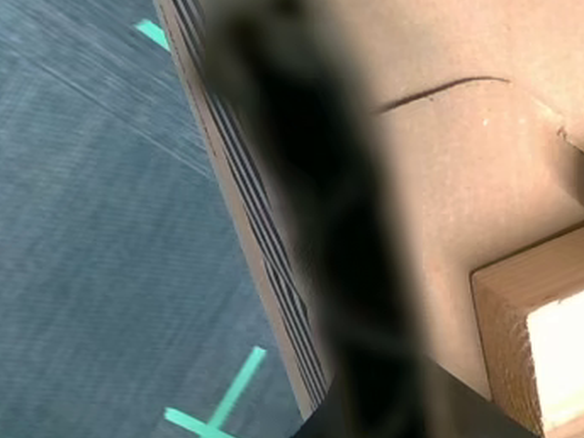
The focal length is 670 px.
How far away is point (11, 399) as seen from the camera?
1.034 ft

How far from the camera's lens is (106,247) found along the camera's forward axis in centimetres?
35.1

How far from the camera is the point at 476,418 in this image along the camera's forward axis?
0.250ft

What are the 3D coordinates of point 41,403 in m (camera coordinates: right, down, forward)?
(-0.118, 0.087, 0.315)

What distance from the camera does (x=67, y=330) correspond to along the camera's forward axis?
33.9cm

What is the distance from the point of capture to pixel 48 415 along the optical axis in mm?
312

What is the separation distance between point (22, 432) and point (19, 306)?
66 millimetres

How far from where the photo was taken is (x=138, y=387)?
0.31 meters

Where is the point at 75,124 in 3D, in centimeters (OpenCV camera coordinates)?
(-10.8, -4.6, 34.6)

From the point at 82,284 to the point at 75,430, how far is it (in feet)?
0.26

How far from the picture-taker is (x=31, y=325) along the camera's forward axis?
33.9 centimetres

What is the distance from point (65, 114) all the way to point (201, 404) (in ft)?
0.52

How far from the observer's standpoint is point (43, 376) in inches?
12.71

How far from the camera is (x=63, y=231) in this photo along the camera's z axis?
1.141ft

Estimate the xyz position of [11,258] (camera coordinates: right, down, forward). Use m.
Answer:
(-0.141, 0.021, 0.341)
